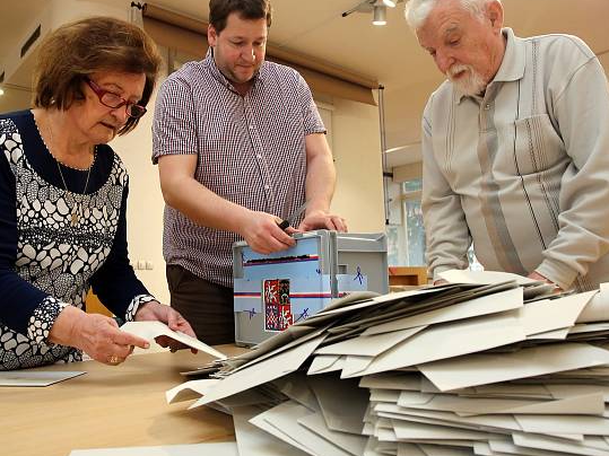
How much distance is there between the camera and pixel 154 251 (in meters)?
4.36

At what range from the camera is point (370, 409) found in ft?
1.23

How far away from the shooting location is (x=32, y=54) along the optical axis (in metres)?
5.31

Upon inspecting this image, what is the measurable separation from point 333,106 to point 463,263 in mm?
5410

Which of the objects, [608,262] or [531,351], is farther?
[608,262]

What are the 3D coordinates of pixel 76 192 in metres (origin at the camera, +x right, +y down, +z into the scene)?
(-0.44, -0.07, 1.00)

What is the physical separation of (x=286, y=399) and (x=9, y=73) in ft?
22.5

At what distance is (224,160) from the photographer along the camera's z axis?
137cm

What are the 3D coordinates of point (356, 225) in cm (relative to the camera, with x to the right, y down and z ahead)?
(62, -3, 653)

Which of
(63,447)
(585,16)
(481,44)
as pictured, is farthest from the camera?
(585,16)

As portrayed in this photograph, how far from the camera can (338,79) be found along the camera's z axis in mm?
6225

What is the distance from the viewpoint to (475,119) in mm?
1341

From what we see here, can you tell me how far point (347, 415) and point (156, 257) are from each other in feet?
13.6

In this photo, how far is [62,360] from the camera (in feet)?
3.40

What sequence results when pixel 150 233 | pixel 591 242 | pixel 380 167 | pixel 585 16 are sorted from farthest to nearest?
pixel 380 167, pixel 585 16, pixel 150 233, pixel 591 242

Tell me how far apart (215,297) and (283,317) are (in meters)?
0.37

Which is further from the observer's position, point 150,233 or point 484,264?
point 150,233

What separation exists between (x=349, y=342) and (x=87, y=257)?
77 cm

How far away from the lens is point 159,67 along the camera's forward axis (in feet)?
3.61

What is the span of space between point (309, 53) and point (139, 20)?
1.97 metres

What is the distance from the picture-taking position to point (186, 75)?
1.43 meters

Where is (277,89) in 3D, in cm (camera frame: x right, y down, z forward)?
(-8, -39, 152)
